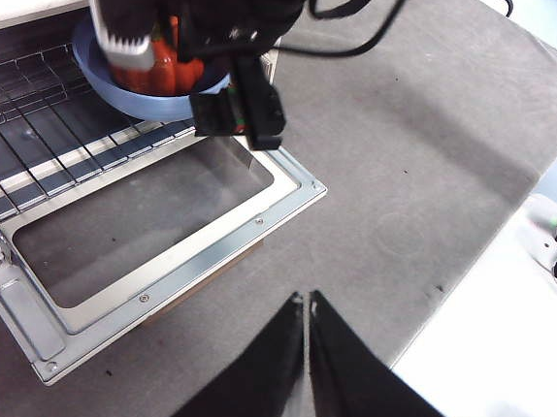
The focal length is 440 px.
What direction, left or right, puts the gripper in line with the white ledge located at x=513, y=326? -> right
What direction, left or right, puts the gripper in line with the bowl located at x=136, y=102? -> left
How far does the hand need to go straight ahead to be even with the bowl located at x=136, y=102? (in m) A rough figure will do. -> 0.27 m
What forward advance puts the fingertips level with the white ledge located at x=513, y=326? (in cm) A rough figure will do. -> 27 cm
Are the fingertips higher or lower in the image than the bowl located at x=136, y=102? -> lower
